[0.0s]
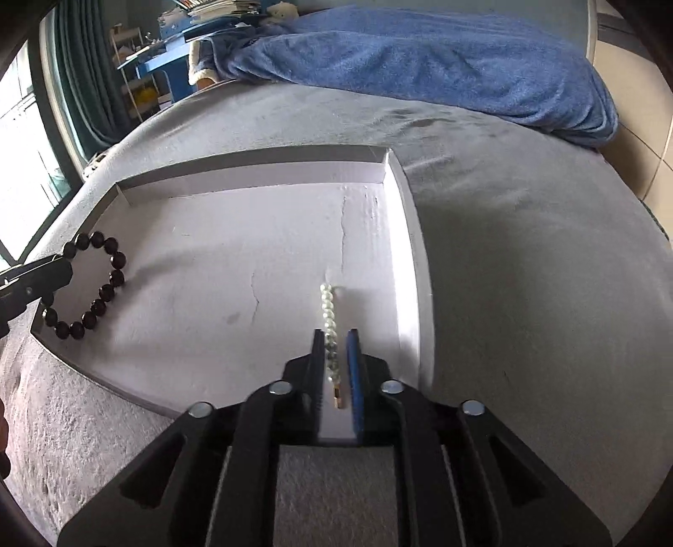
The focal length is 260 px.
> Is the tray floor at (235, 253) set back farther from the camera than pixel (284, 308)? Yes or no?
Yes
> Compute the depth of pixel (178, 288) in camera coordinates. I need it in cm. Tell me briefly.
The camera is 15.9 cm from pixel (178, 288).
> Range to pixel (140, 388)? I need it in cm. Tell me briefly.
It's roughly 11.4 cm from the lens.
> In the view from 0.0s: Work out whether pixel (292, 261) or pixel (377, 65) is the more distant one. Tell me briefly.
Pixel (377, 65), it's more distant.
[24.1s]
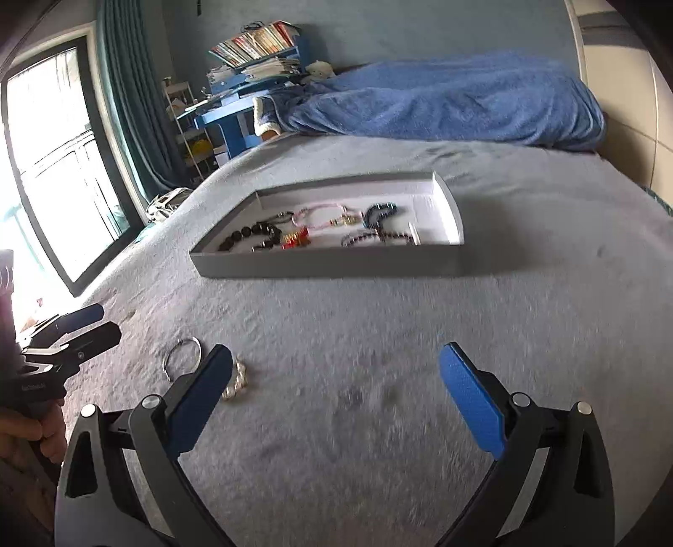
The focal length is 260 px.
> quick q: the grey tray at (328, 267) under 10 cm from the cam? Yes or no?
No
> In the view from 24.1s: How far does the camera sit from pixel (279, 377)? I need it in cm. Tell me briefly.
That's 17.3 cm.
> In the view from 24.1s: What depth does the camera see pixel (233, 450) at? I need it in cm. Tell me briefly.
Around 13.0 cm.
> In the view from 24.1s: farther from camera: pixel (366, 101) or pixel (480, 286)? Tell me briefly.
That would be pixel (366, 101).
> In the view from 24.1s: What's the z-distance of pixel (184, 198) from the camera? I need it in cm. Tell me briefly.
It's about 141.2 cm away.
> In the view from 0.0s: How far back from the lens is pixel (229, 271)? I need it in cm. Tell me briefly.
16.7 cm.
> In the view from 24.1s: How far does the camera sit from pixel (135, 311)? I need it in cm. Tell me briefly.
Pixel (135, 311) sits about 27.0 cm away.
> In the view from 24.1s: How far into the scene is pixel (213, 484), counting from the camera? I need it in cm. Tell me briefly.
11.0 cm, roughly.
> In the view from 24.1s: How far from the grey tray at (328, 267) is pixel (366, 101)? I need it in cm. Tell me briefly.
Best guess: 87.4 cm.
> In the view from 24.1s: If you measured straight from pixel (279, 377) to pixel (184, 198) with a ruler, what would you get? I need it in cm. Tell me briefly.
About 164.1 cm apart.
